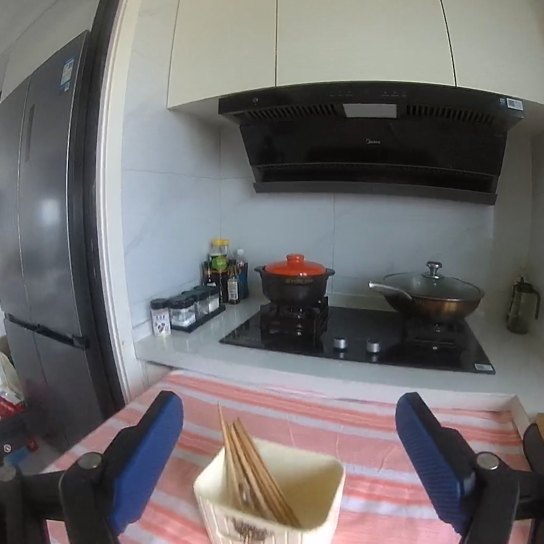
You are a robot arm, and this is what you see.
Query: Would cropping away the left half of the photo leave the part of the fridge at (37, 155) in it?
Result: no
Query: If one sentence says the fridge at (37, 155) is not left of centre and another says the fridge at (37, 155) is not right of centre, which sentence is wrong, the first or the second?
Result: the first
